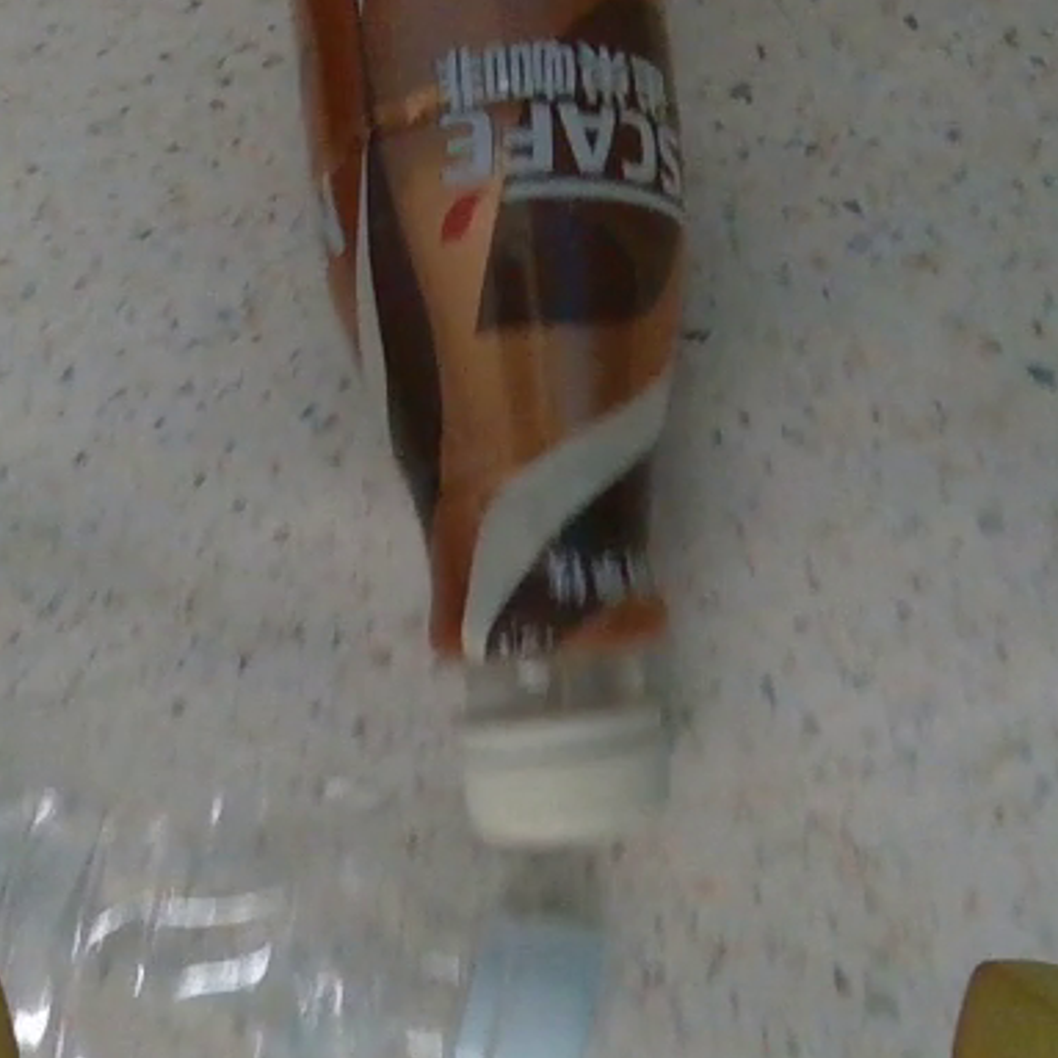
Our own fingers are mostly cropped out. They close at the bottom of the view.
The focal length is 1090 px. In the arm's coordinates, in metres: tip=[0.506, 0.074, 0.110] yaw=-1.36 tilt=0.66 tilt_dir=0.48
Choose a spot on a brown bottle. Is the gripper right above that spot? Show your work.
Brown bottle: at (490, 92)
Where the gripper would land: (580, 931)
Error right in the picture ≈ -0.003 m
Error up in the picture ≈ 0.113 m
Picture right, in the arm's axes = (cos(yaw), sin(yaw)) = (cos(-1.36), sin(-1.36)) = (0.209, -0.978)
Picture up, in the arm's axes = (-sin(yaw), cos(yaw)) = (0.978, 0.209)
Move = error right · picture right + error up · picture up = -0.003 · (0.209, -0.978) + 0.113 · (0.978, 0.209) = (0.110, 0.027) m
Goal = tip + move = (0.506, 0.074) + (0.110, 0.027) = (0.616, 0.101) m
Length of the move = √(0.110² + 0.027²) = 0.113 m
Lined up (within 0.02 m)? 0.113 ≥ 0.02, so no
